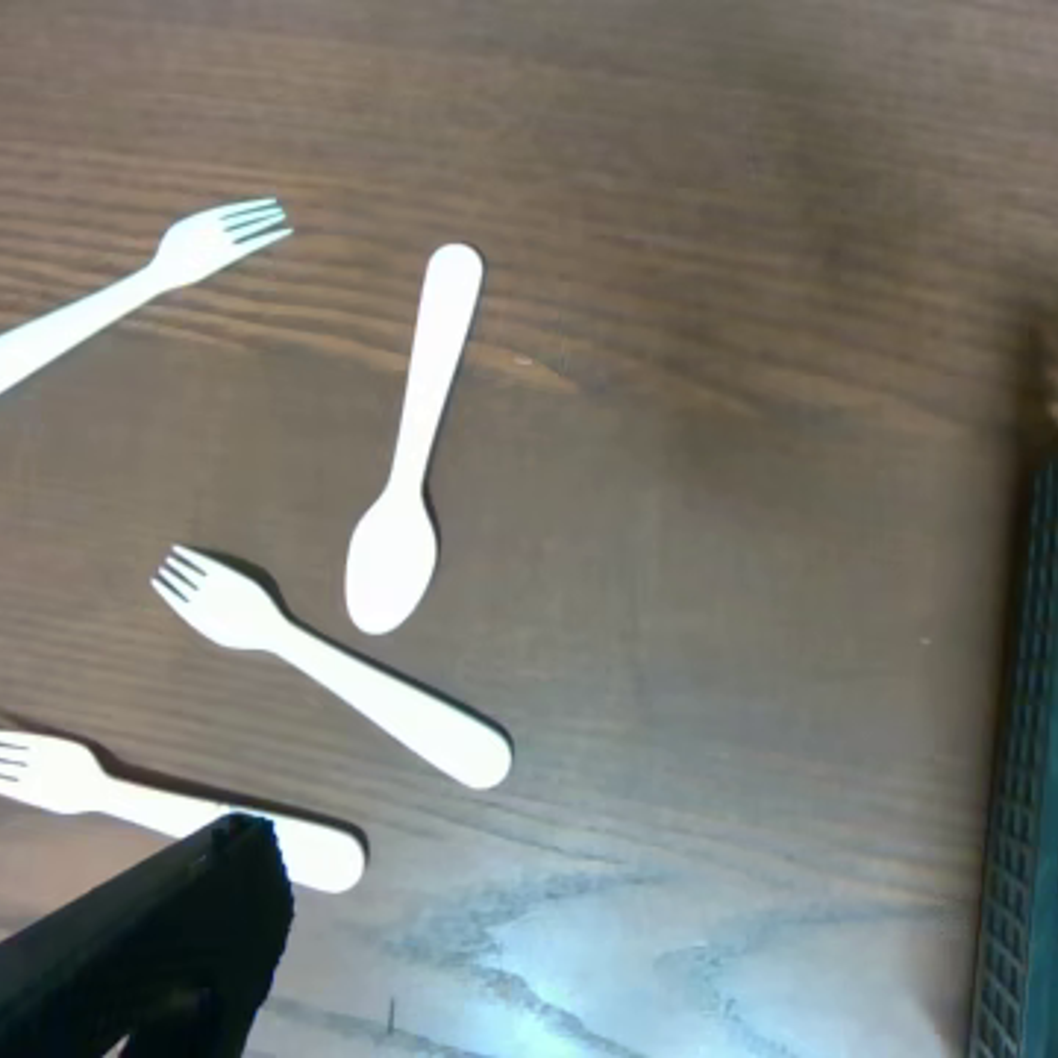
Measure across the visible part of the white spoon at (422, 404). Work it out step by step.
True size: about 16.2 cm
Opposite edges: (377, 632), (455, 245)
Apparent size = sqrt((455 - 377)^2 + (632 - 245)^2) = 395 px
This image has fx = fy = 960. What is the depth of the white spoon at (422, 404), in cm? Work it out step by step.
Distance from the camera = focal length * true size / apparent size = 960 * 16.2 / 395 = 39.4 cm
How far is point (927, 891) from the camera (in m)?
0.359
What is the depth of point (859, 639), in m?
0.373
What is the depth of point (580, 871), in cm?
36.2
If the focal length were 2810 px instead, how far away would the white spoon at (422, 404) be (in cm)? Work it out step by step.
Distance from the camera = focal length * true size / apparent size = 2810 * 16.2 / 395 = 115.2 cm
